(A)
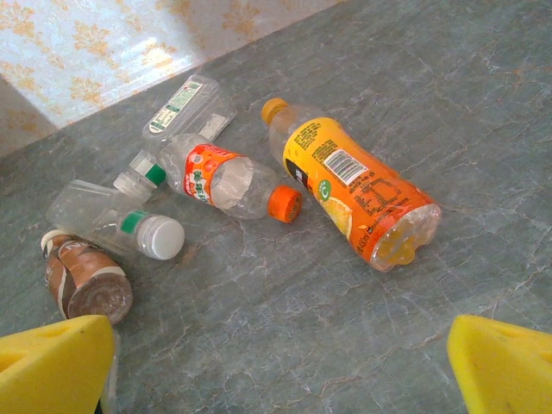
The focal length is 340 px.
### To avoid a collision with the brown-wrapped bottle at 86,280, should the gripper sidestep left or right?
right

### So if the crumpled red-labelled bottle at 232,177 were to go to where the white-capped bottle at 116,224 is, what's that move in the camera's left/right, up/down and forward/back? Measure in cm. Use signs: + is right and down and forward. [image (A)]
(-11.5, +4.4, +2.1)

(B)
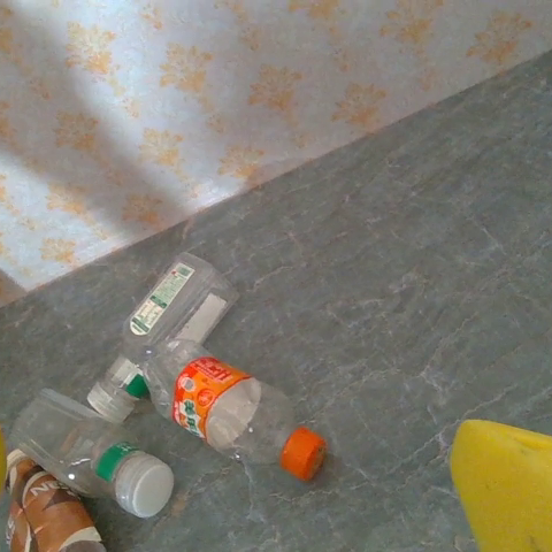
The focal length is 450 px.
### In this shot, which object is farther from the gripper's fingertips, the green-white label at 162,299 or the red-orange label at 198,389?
green-white label

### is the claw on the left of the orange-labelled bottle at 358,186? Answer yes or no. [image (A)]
yes

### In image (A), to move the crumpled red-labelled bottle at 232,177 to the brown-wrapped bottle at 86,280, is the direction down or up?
down

